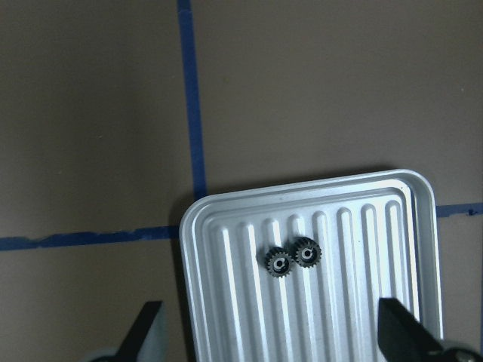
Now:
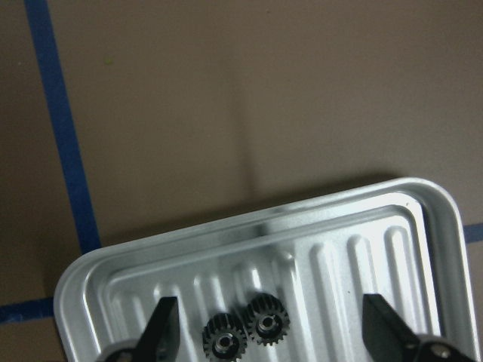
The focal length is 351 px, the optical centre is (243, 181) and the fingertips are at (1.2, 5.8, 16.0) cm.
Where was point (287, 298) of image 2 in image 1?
[319, 241]
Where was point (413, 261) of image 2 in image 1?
[402, 226]
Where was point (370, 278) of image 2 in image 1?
[374, 234]
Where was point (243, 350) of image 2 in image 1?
[290, 269]
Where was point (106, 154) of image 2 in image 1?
[217, 138]
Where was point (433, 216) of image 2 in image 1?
[417, 197]
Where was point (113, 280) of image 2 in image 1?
[212, 218]
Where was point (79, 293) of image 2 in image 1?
[192, 225]
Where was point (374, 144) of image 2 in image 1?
[384, 146]
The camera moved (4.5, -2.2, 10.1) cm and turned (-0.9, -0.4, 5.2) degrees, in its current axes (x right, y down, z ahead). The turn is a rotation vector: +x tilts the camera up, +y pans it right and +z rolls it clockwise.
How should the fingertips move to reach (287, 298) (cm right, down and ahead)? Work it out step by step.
Same point in image 1: (319, 241)
Lens distortion: small
Corrected for the turn = (319, 241) rotated by (0.9, 0.4, -5.2) degrees = (326, 228)
Shift in y = 228 - 298 = -70 px
Pixels from centre = 228 - 181 = 47 px
Depth = (focal length * move down - pixels from centre * move ahead) / shift = (351 * (-2.2) - 47 * 10.1) / (-70) = (-772.2 - 474.7) / (-70) = -1246.9 / (-70) = 17.8 cm
Right of the camera = (x - centre x) * depth / focal length = (287 - 243) * 17.8 / 351 = 2.2 cm
Down from the camera = (y - centre y) * depth / focal length = (298 - 181) * 17.8 / 351 = 5.9 cm
From the fingertips = (right, down, depth) - fingertips = (2.2, 5.9, 17.8) - (1.2, 5.8, 16.0) = (1.0, 0.1, 1.8) cm
Would closing now pinch that exact spot? no
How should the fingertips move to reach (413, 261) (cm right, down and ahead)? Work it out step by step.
Same point in image 1: (402, 226)
Lens distortion: small
Corrected for the turn = (402, 226) rotated by (0.9, 0.4, -5.2) degrees = (408, 206)
Shift in y = 206 - 261 = -55 px
Pixels from centre = 206 - 181 = 25 px
Depth = (focal length * move down - pixels from centre * move ahead) / shift = (351 * (-2.2) - 25 * 10.1) / (-55) = (-772.2 - 252.5) / (-55) = -1024.7 / (-55) = 18.6 cm
Right of the camera = (x - centre x) * depth / focal length = (413 - 243) * 18.6 / 351 = 9.0 cm
Down from the camera = (y - centre y) * depth / focal length = (261 - 181) * 18.6 / 351 = 4.2 cm
From the fingertips = (right, down, depth) - fingertips = (9.0, 4.2, 18.6) - (1.2, 5.8, 16.0) = (7.8, -1.6, 2.6) cm
Would closing now pinch that exact spot? no
